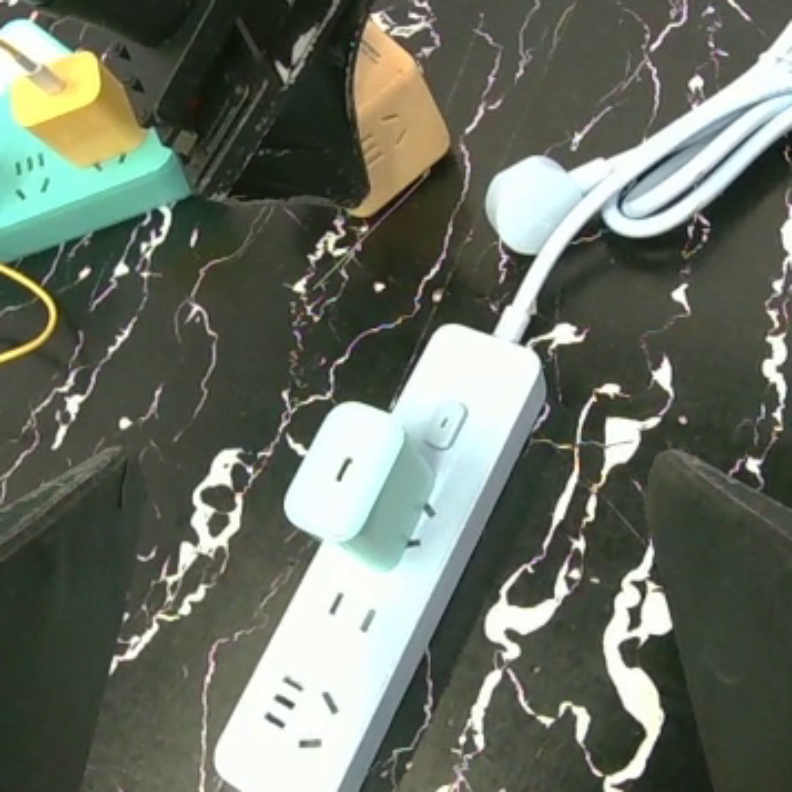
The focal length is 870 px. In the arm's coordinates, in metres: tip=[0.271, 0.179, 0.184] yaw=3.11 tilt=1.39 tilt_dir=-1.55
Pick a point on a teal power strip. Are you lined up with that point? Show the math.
Teal power strip: pixel (47, 205)
Where the gripper would land if lowered vertically: (544, 654)
Offset right in the picture ≈ -0.211 m
Offset up in the picture ≈ 0.209 m
Picture right, in the arm's axes = (cos(yaw), sin(yaw)) = (cos(3.11), sin(3.11)) = (-1.000, 0.032)
Picture up, in the arm's axes = (-sin(yaw), cos(yaw)) = (-0.032, -1.000)
Move = offset right · picture right + offset up · picture up = -0.211 · (-1.000, 0.032) + 0.209 · (-0.032, -1.000) = (0.204, -0.216) m
New position = tip + move = (0.271, 0.179) + (0.204, -0.216) = (0.475, -0.037) m
Length of the move = √(0.204² + (-0.216)²) = 0.297 m
Lined up (within 0.02 m)? 0.297 ≥ 0.02, so no
